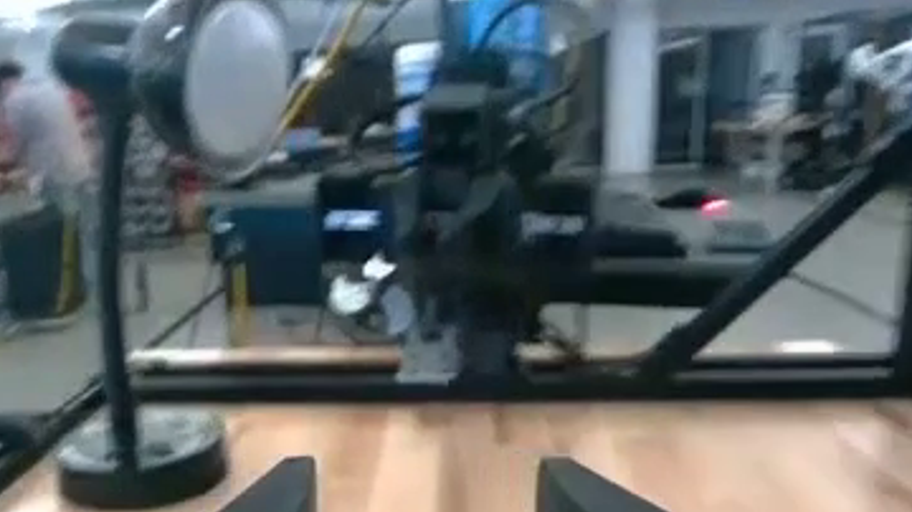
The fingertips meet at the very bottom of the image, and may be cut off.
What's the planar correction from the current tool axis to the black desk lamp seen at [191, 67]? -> 10.7 cm left and 4.7 cm up
